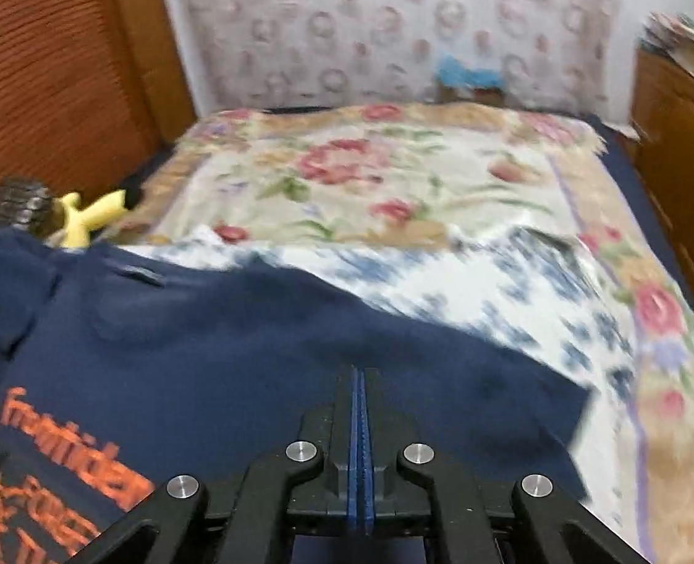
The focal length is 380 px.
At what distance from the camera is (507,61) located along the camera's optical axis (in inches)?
57.52

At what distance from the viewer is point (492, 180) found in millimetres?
822

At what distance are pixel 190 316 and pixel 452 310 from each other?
0.174 metres

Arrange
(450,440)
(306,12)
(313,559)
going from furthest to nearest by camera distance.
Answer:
(306,12), (450,440), (313,559)

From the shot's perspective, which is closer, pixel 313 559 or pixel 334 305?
pixel 313 559

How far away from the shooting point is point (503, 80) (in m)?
1.494

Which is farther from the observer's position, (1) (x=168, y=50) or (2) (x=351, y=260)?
(1) (x=168, y=50)

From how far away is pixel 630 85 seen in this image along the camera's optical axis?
1.308 meters

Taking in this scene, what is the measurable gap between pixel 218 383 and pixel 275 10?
199.4 cm

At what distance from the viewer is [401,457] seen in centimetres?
7.8

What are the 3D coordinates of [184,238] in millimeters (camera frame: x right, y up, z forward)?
(-357, 95, 783)

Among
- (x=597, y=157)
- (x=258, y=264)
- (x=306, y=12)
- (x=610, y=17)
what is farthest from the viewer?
(x=306, y=12)

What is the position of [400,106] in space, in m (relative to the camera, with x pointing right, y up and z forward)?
(0.178, 0.584, 1.171)

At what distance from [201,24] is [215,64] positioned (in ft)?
0.872

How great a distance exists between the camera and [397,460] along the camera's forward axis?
0.078 metres

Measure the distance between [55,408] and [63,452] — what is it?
4.1 cm

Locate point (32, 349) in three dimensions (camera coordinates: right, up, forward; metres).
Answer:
(-0.280, -0.061, 0.250)

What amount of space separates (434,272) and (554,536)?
0.683 feet

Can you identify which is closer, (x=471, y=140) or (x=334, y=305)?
(x=334, y=305)

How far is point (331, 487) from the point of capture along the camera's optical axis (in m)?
0.072

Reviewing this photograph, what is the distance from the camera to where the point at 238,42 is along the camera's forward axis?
1723mm

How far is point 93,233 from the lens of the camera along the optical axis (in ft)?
2.295

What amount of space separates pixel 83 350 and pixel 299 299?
0.595 feet
